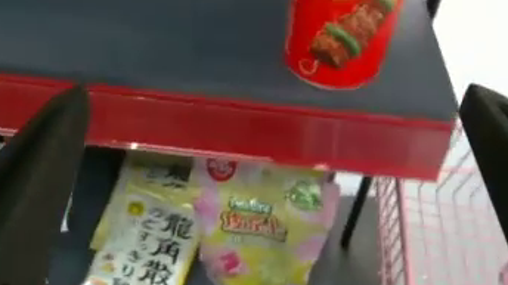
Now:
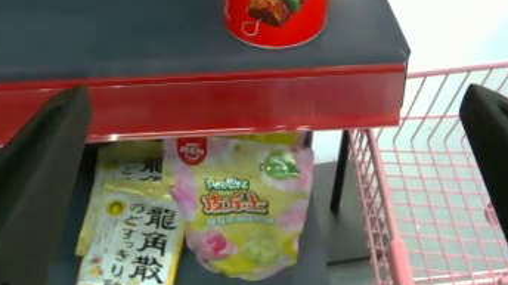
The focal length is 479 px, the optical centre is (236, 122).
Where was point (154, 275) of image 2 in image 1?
[162, 281]
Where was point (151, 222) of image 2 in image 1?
[167, 228]
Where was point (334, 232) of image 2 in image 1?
[342, 268]
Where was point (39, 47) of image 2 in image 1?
[103, 52]
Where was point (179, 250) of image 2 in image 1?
[190, 260]
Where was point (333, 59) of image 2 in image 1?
[382, 108]
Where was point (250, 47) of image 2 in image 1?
[304, 84]
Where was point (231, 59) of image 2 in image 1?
[284, 93]
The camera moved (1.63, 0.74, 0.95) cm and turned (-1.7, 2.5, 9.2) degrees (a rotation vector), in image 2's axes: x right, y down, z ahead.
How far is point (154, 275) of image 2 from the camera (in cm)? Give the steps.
Match in image 1: (162, 281)
Lens distortion: small
Without the rotation = (162, 281) rotated by (1.7, -2.5, -9.2) degrees = (167, 278)
Disparity in x = 167 - 154 = 13 px
Pixels from centre = 167 - 236 = -69 px
Depth = (focal length * move right - pixels from centre * move ahead) / disparity = (479 * 1.63 - (-69) * 0.95) / 13 = (780.77 - (-65.55)) / 13 = 846.32 / 13 = 65.1 cm
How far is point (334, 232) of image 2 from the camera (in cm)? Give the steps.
Match in image 1: (342, 268)
Lens distortion: small
Without the rotation = (342, 268) rotated by (1.7, -2.5, -9.2) degrees = (340, 235)
Disparity in x = 340 - 334 = 6 px, too small to triangulate
Depth by eye ≈ 122.3 cm
